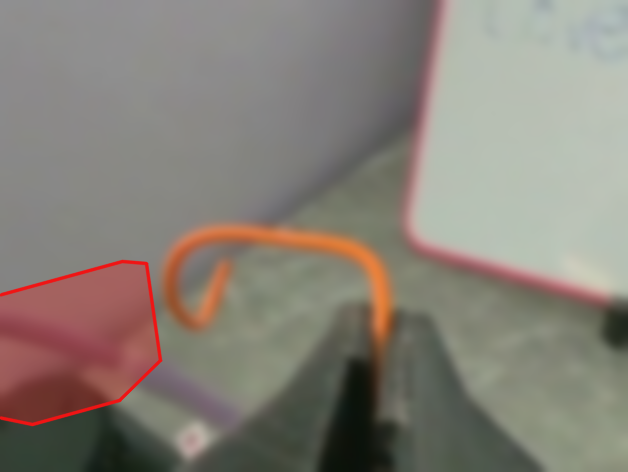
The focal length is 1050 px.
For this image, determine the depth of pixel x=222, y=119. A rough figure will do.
about 83 centimetres

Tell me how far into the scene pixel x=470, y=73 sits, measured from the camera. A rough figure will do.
about 78 centimetres

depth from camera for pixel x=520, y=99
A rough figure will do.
about 75 centimetres

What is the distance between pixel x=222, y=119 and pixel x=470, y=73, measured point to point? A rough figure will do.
about 20 centimetres

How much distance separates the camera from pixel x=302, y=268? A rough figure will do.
about 86 centimetres

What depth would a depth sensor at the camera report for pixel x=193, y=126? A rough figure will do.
about 82 centimetres

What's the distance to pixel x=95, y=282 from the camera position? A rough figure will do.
about 86 centimetres

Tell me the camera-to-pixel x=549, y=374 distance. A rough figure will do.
about 71 centimetres

